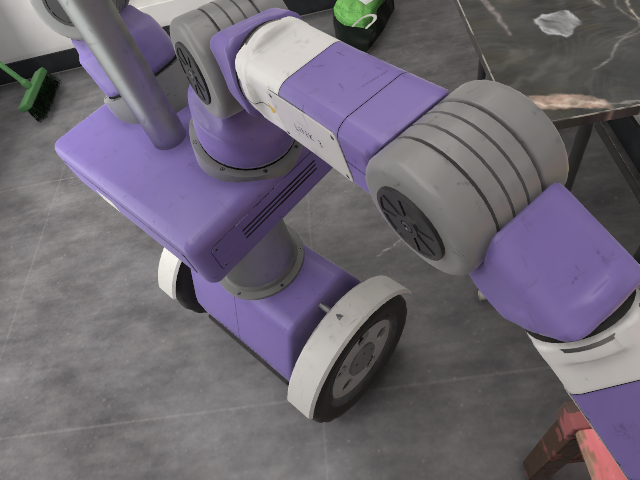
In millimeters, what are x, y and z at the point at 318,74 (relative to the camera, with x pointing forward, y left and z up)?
(362, 1, 125)

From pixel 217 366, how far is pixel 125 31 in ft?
3.148

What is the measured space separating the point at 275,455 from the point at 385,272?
0.568 metres

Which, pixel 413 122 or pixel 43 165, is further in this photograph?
pixel 43 165

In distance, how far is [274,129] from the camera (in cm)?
58.2

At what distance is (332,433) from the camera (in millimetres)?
1159

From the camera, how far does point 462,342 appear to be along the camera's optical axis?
1221 mm

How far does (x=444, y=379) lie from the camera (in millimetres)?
1178

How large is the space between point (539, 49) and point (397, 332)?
701 millimetres

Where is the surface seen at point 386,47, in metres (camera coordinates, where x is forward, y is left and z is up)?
(1.978, -0.276, 0.799)

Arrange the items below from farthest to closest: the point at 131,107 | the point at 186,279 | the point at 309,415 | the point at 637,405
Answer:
1. the point at 186,279
2. the point at 309,415
3. the point at 131,107
4. the point at 637,405

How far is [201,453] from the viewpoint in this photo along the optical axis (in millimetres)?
1194

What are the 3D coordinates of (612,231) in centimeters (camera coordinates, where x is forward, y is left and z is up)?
(131.2, -80.5, 2.3)

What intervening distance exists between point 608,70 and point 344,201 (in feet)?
3.273

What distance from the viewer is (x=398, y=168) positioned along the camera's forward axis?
268 millimetres

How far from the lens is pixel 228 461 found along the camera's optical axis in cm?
117.0

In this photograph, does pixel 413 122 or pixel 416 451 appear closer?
pixel 413 122

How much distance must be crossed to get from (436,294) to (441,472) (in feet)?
1.463

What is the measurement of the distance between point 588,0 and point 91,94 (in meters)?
2.135

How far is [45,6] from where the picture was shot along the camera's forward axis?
653mm

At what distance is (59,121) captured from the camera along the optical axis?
2.149 m

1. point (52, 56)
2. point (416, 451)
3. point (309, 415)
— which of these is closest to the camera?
point (309, 415)

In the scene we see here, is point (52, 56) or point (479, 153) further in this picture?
point (52, 56)
